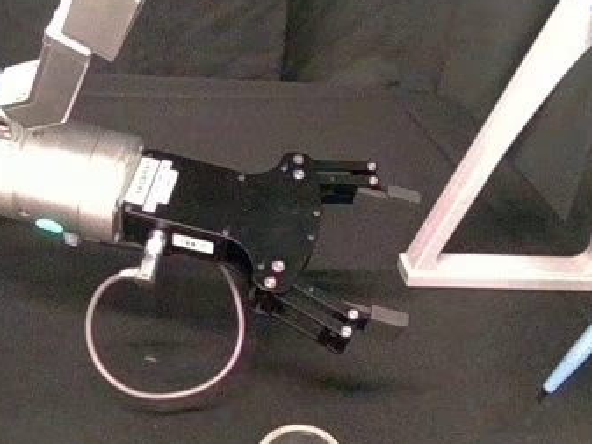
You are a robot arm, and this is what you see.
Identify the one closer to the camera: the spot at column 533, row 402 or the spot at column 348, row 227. the spot at column 533, row 402
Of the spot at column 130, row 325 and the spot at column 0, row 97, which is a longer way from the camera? the spot at column 130, row 325
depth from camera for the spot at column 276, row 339 ~439 mm
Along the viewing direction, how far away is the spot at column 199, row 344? ~422 mm
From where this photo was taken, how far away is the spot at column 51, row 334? ~411 mm
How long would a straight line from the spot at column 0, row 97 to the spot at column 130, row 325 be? ~174 mm
